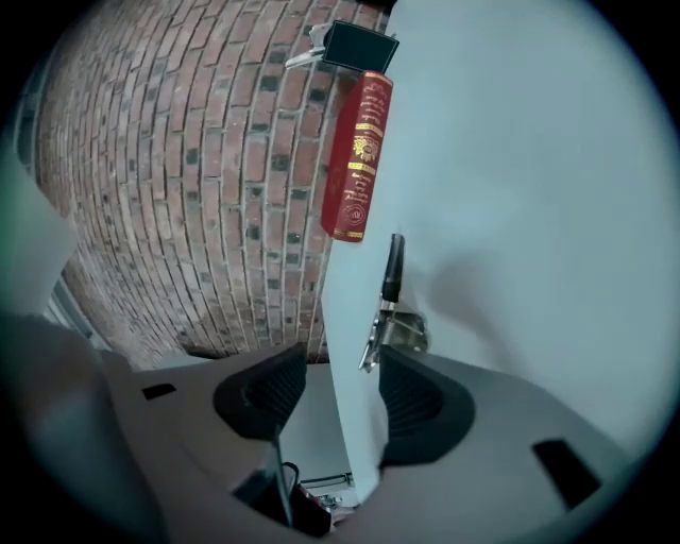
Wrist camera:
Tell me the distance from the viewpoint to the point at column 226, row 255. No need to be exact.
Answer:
Roughly 41 cm.
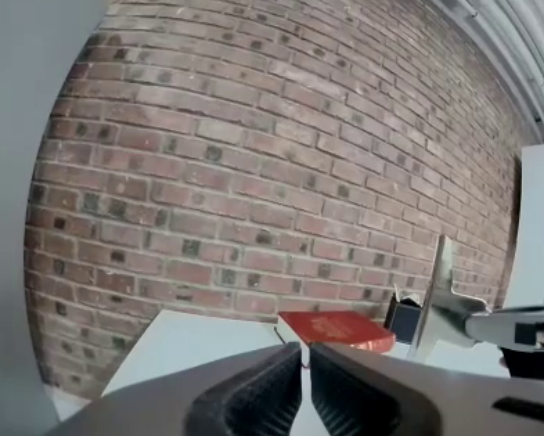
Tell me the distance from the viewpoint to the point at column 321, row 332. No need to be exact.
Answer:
Roughly 41 cm.
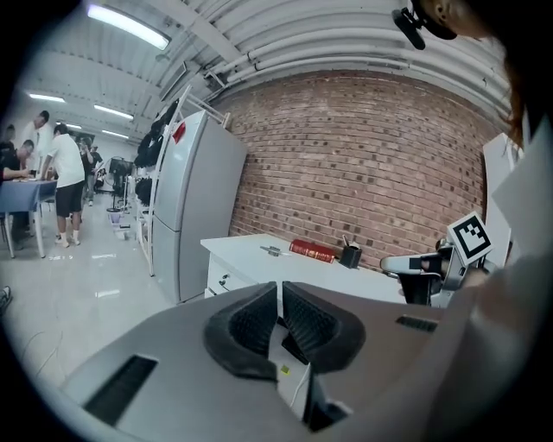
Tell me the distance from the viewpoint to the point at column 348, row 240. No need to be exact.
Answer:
Roughly 81 cm.
